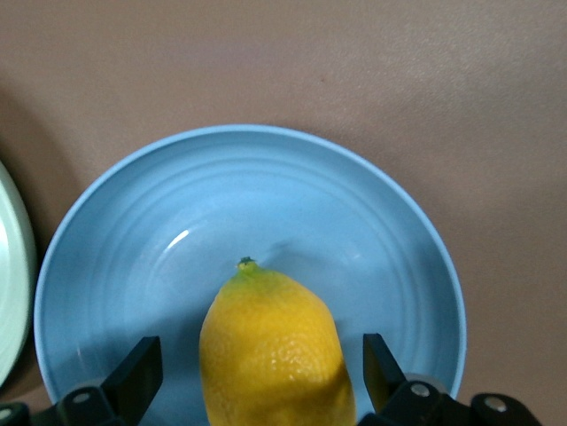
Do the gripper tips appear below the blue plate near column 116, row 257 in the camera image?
Yes.
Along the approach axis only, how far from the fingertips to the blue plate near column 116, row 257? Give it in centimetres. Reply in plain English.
Depth-wise, along the approach, the blue plate near column 116, row 257 lies in front of the fingers by 0.7 cm.
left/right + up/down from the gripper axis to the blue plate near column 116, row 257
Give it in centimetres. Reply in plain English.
The in-plane displacement from the gripper axis to the blue plate near column 116, row 257 amounts to 7.1 cm left and 3.8 cm up.
